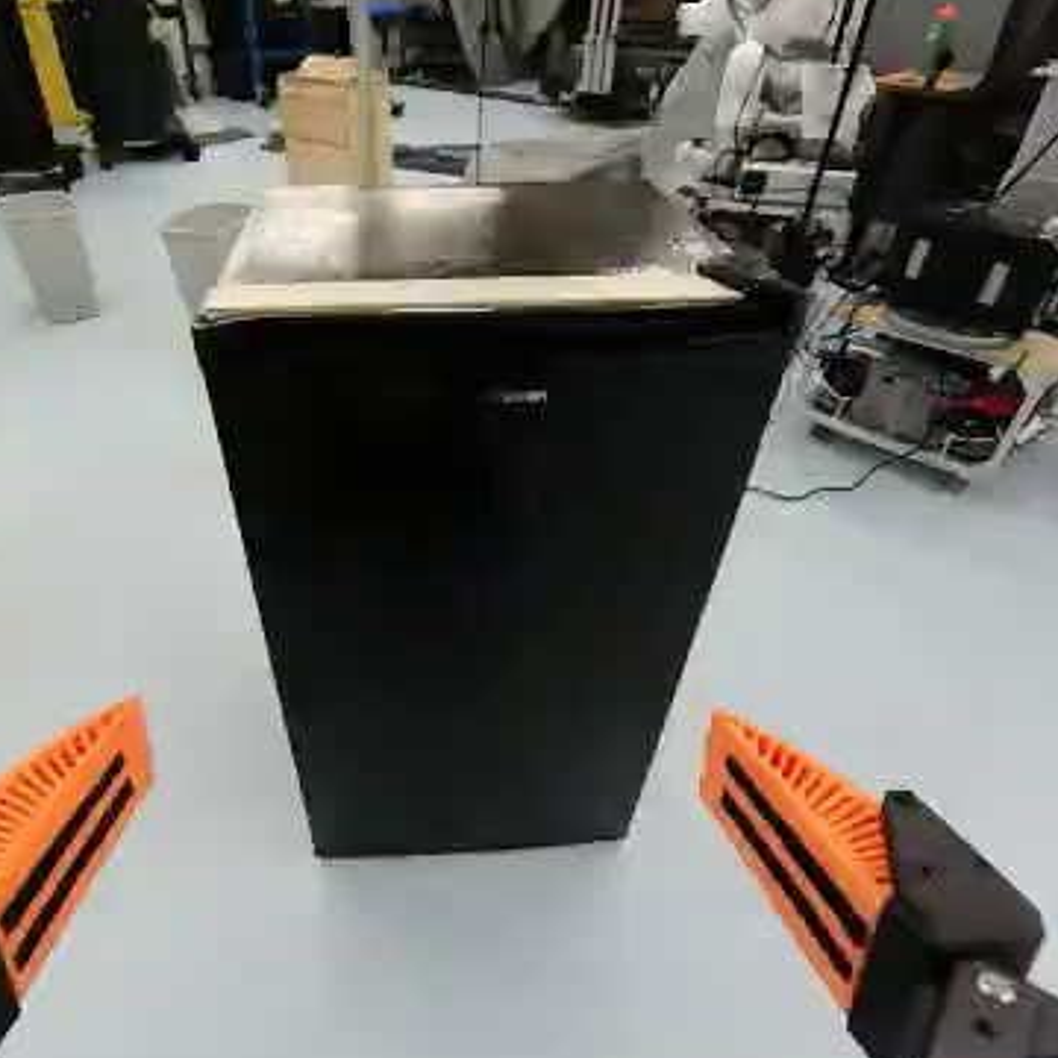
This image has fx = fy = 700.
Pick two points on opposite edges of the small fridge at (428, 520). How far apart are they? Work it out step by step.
True size ≈ 45.8 cm
Endpoints: (240, 524), (734, 514)
Size in the image = √((734 - 240)² + (524 - 514)²) = 494 px
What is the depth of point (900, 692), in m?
1.26
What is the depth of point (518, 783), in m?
0.93
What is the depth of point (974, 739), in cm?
118.8
